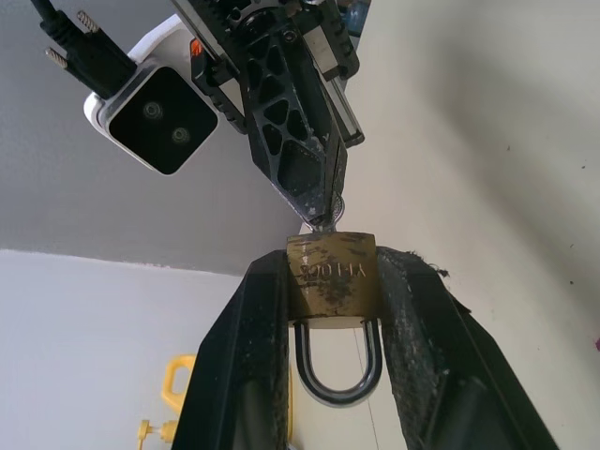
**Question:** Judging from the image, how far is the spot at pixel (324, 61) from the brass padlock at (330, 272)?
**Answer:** The distance is about 8.6 cm.

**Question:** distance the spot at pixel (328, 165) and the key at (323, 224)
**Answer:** roughly 1.7 cm

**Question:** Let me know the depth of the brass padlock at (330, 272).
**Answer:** 9.0 cm or so.

